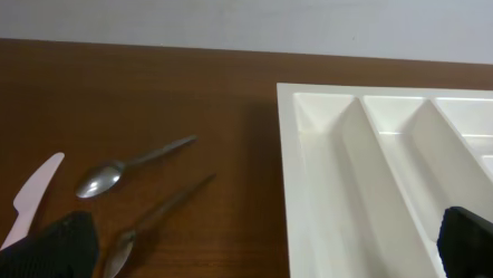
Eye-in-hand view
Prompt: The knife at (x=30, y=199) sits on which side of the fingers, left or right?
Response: left

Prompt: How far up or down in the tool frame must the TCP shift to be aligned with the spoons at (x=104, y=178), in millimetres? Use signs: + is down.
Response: 134

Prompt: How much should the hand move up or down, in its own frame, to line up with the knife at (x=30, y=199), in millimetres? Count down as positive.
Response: 144

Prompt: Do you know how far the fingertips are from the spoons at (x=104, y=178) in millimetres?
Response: 278

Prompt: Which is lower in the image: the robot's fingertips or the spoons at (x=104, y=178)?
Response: the robot's fingertips

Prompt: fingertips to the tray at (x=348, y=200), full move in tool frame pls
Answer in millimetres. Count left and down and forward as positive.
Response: -74, 165, 197

